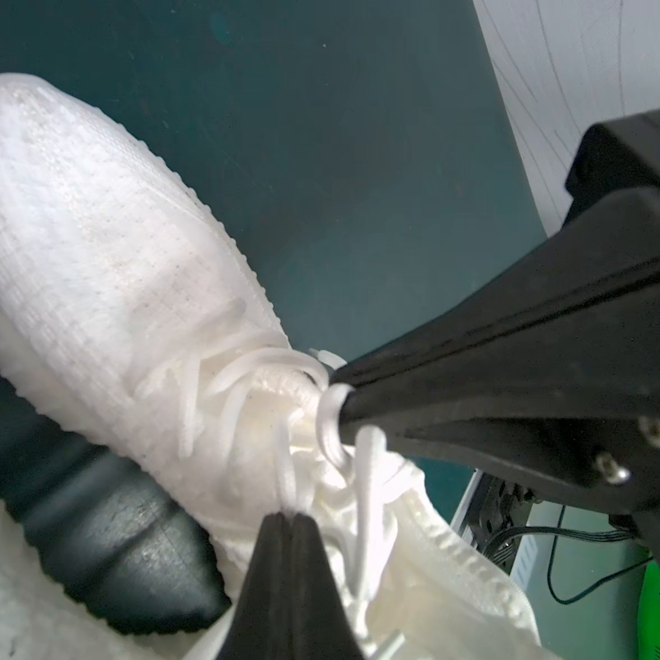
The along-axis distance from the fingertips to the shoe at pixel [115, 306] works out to 3.9 centimeters.
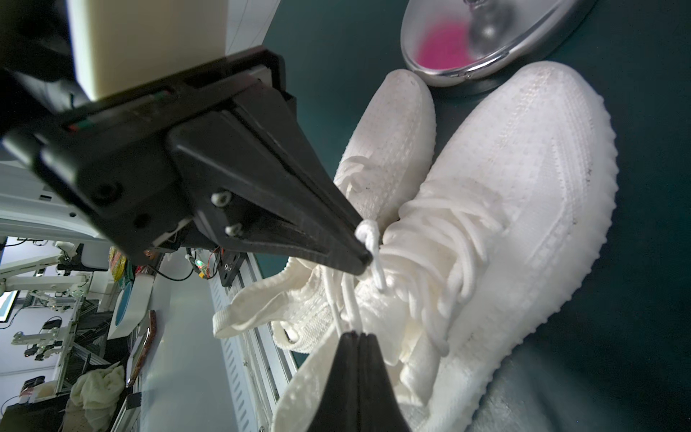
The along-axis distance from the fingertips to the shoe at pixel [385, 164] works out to 11.7 centimeters.
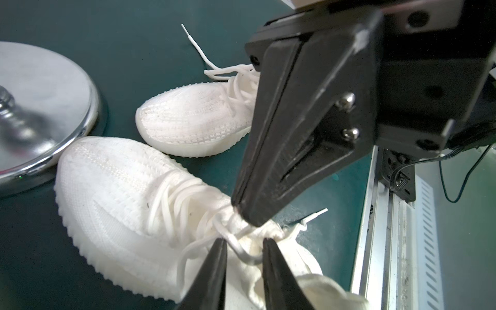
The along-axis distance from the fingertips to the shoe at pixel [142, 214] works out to 3.2 centimeters.
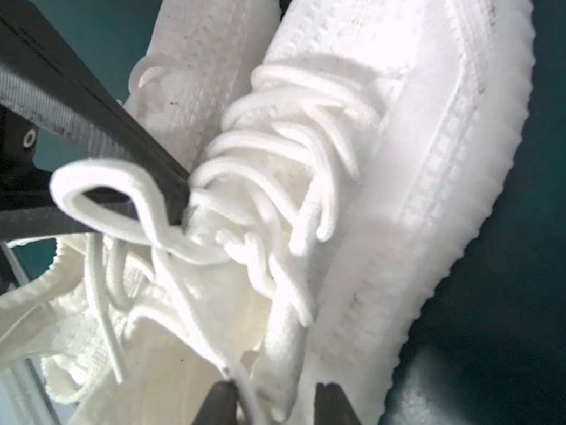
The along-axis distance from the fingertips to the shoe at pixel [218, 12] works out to 12.5 centimeters.
